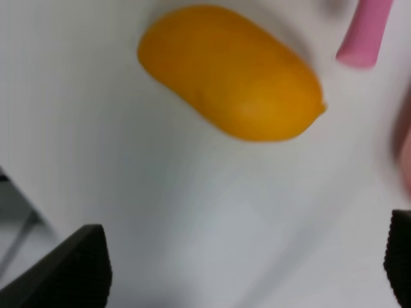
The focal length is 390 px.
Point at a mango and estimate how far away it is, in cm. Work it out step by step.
Location: (231, 73)
Edges: (162, 17), (305, 129)
Size in pixels = √((305 - 162)² + (129 - 17)²) = 182 px
True size ≈ 12.4 cm
Depth = focal length · true size / size in pixels = 390 · 12.4 / 182 = 26.6 cm
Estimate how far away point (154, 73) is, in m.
0.270
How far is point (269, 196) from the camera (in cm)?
32.0
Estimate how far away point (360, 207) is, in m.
0.329
